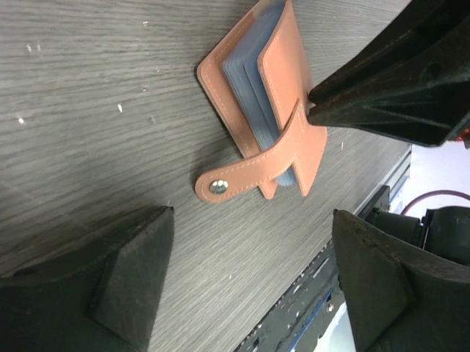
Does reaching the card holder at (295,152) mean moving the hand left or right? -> Right.
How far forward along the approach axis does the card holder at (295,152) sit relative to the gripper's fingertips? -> Approximately 1.6 in.
